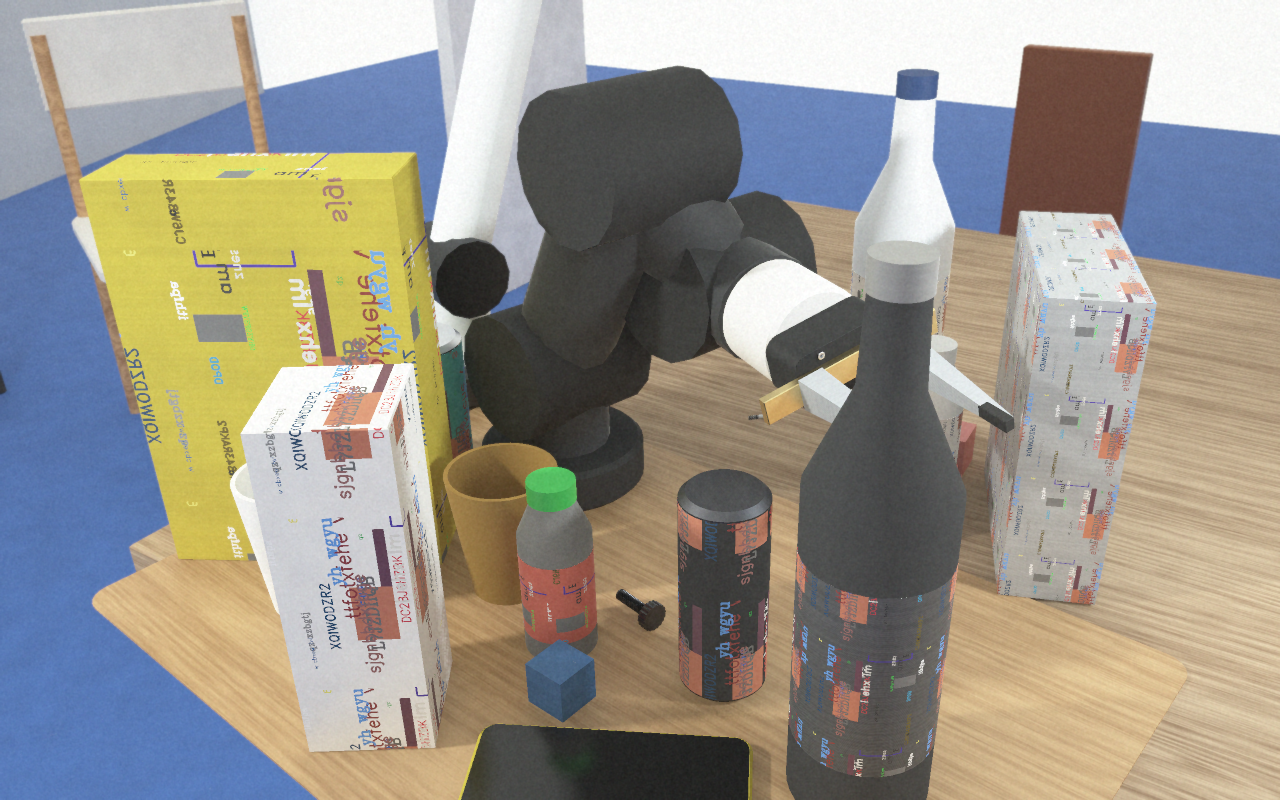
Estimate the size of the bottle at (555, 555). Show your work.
Physical span ≈ 10.9 cm
Opposite edges: (550, 467), (560, 639)
Span in the image = √((560 - 550)² + (639 - 467)²) = 172 px
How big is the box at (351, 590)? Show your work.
Physical span ≈ 22.0 cm
Opposite edges: (322, 366), (373, 749)
Span in the image = √((373 - 322)² + (749 - 366)²) = 386 px
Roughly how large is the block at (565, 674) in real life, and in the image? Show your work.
Physical span ≈ 4.4 cm
Opposite edges: (532, 702), (589, 656)
Span in the image = √((589 - 532)² + (702 - 656)²) = 73 px
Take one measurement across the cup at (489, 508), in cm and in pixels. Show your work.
Physical span ≈ 9.6 cm
Opposite edges: (471, 580), (507, 443)
Span in the image = √((507 - 471)² + (580 - 443)²) = 142 px
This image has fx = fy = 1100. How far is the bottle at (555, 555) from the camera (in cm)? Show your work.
Depth = focal length · physical span / span in the image = 1100 · 10.9 / 172 = 69.7 cm
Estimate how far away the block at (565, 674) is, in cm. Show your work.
Depth = focal length · physical span / span in the image = 1100 · 4.4 / 73 = 66.3 cm
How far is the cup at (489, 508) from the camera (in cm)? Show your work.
Depth = focal length · physical span / span in the image = 1100 · 9.6 / 142 = 74.4 cm
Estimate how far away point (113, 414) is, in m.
2.49
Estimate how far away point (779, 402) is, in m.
0.64
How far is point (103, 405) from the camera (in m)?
2.53
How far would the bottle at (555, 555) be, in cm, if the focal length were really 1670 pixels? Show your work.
Depth = focal length · physical span / span in the image = 1670 · 10.9 / 172 = 105.8 cm
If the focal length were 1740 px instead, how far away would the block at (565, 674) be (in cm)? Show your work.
Depth = focal length · physical span / span in the image = 1740 · 4.4 / 73 = 104.9 cm
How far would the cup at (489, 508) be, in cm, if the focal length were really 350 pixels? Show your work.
Depth = focal length · physical span / span in the image = 350 · 9.6 / 142 = 23.7 cm
